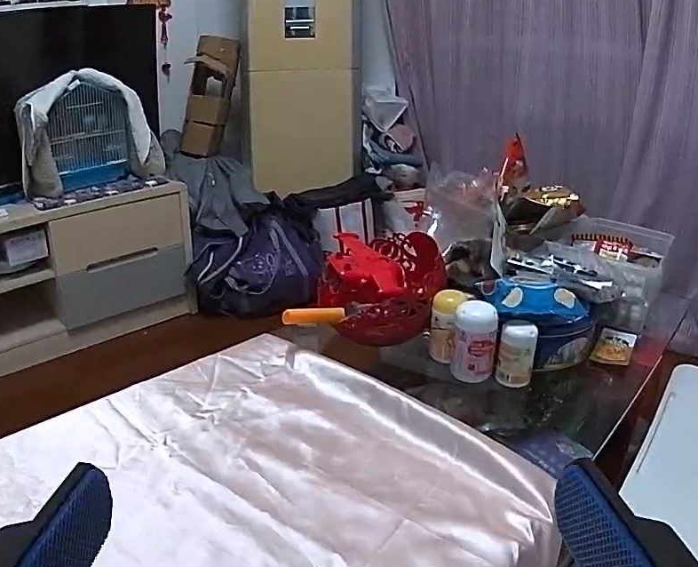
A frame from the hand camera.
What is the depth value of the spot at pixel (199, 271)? 182.1 cm
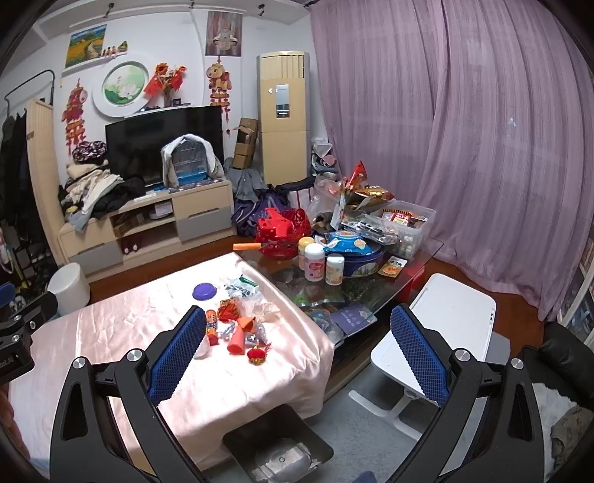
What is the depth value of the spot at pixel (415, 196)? 160.9 cm
